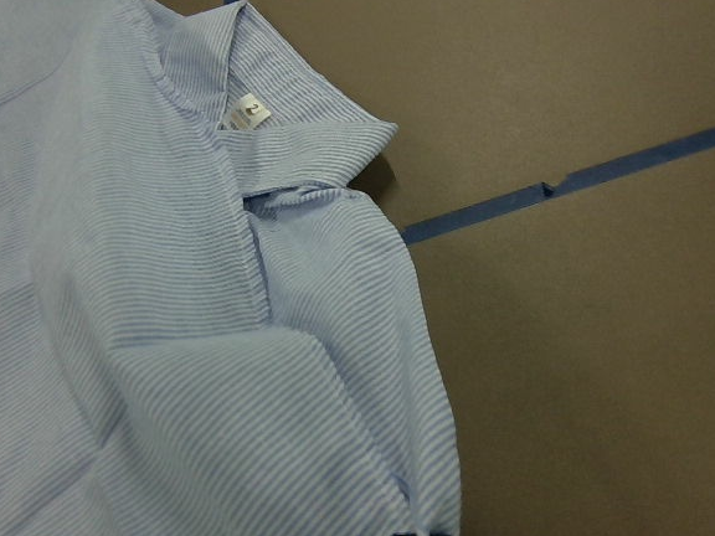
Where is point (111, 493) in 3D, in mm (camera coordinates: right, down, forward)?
(-97, 89, 231)

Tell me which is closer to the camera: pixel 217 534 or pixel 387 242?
pixel 217 534

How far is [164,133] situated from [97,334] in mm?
110

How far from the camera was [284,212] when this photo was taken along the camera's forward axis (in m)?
0.269

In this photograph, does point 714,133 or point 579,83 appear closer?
point 714,133

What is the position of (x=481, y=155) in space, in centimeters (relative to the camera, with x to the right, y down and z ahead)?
(6.1, -5.6, 28.1)

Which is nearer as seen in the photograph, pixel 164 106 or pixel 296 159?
pixel 296 159

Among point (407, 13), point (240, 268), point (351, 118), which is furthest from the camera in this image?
point (407, 13)

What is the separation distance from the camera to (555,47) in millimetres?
303

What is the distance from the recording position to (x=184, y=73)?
32.9 cm

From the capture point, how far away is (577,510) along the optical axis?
0.205 meters

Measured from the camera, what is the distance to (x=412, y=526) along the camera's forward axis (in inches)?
7.05

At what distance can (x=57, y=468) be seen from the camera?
0.241 meters

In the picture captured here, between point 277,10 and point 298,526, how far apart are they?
0.997 feet

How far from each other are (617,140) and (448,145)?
3.15 inches

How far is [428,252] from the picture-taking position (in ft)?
0.858

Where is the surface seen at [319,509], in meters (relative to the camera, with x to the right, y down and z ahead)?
(-0.013, 0.081, 0.194)

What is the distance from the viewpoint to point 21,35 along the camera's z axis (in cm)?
40.2

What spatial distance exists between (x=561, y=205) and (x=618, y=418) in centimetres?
9.6

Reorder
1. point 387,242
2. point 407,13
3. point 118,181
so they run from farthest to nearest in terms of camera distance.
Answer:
point 407,13, point 118,181, point 387,242

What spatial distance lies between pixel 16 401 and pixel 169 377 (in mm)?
102

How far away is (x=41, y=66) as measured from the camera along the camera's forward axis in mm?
377

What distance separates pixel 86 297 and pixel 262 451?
0.112 metres
